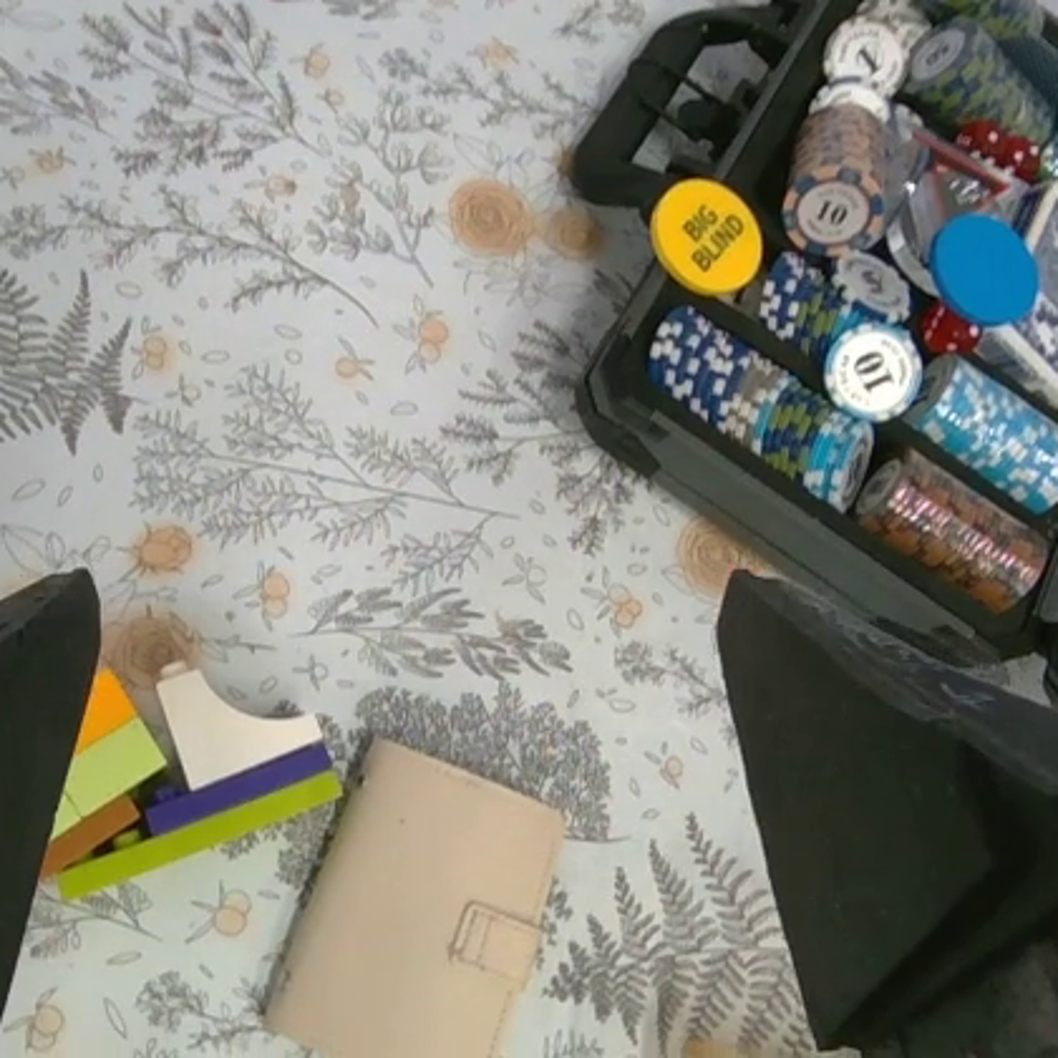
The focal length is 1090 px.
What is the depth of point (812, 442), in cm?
42.5
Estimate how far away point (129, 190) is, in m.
0.457
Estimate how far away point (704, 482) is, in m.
0.439
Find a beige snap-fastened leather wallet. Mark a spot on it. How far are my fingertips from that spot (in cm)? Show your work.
Where the fingertips would meet: at (414, 601), depth ≈ 14.9 cm
Beige snap-fastened leather wallet: at (414, 945), depth ≈ 37.7 cm
Forward = object depth - fingertip depth = 37.7 - 14.9 = 22.8 cm
Right of the fingertips ≈ -0.4 cm
Down from the fingertips ≈ 14.9 cm
Total distance = √(forward² + right² + down²) = √(22.8² + (-0.4)² + 14.9²) = 27.2 cm
